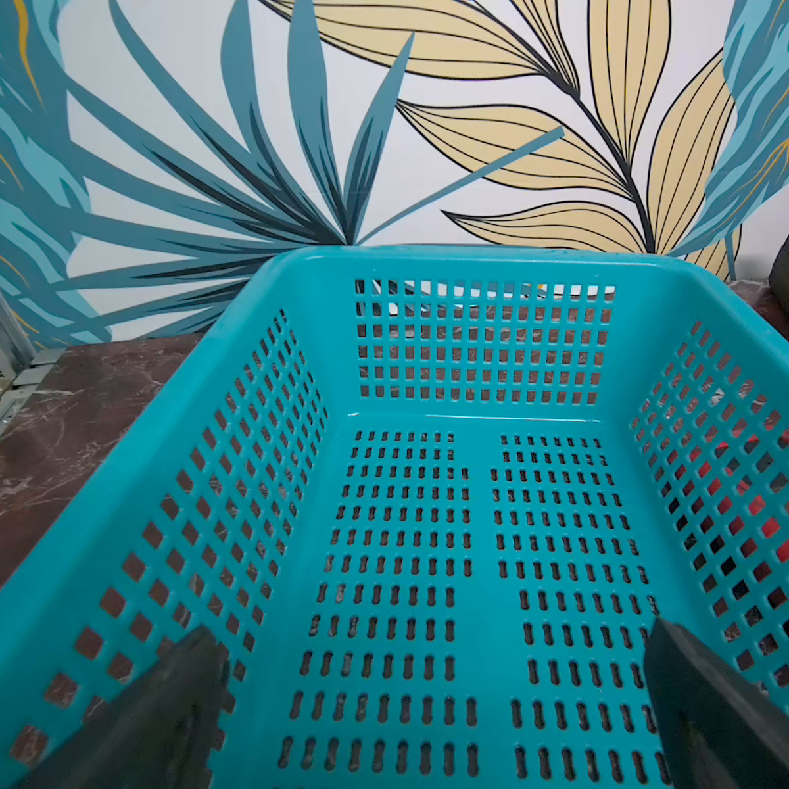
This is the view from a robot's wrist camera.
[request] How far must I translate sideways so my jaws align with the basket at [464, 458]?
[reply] right: 1.9 centimeters
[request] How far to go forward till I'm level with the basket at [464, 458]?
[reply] 17.5 centimeters
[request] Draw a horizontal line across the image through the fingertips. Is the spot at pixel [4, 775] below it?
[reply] yes
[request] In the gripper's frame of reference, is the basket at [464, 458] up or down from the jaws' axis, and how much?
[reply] down: 7.7 centimeters
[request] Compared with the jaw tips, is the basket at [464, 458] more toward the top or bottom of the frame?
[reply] top
